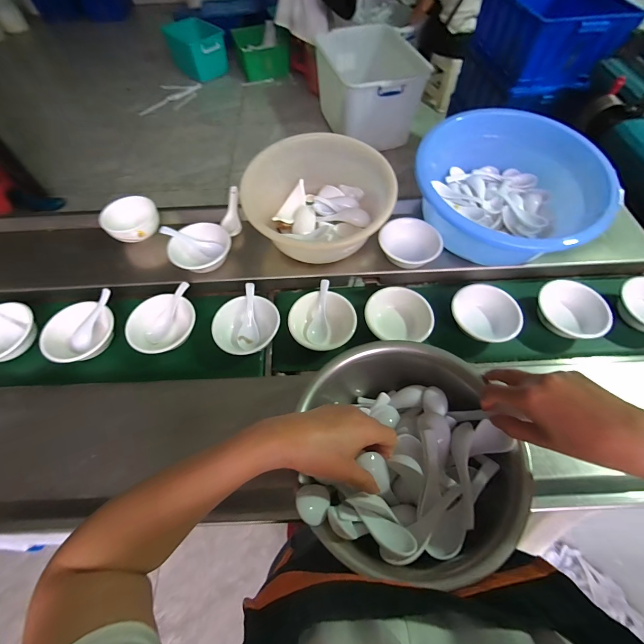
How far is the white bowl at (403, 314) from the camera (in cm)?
55.2
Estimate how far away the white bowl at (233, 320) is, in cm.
54.7
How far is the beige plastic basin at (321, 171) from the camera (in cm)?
60.1
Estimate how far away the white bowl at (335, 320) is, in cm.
55.3
